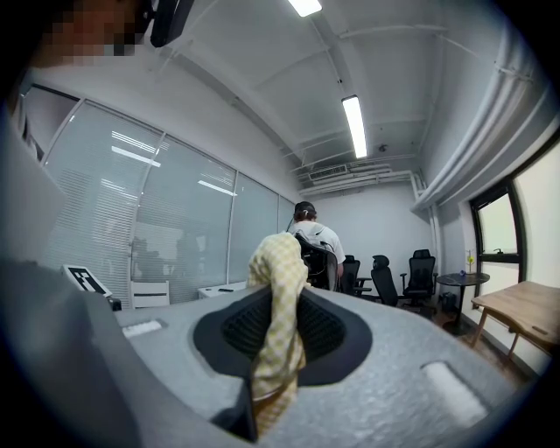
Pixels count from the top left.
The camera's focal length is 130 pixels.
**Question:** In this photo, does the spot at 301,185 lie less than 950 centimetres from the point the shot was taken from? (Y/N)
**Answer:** Y

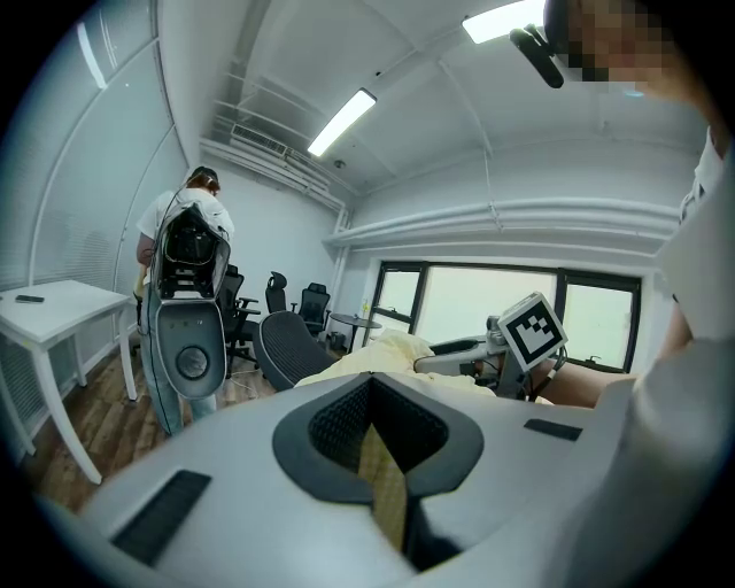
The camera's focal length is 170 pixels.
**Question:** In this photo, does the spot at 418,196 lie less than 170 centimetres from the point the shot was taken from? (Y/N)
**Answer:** N

